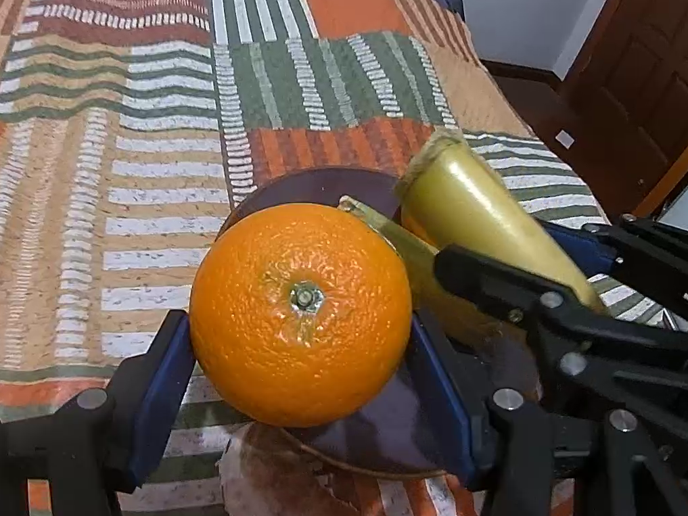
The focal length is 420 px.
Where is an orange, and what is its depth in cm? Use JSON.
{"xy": [301, 323], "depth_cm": 9.3}
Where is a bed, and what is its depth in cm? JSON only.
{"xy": [30, 180], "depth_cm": 22.2}
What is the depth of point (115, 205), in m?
0.228
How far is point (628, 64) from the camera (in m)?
1.402
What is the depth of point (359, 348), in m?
0.094
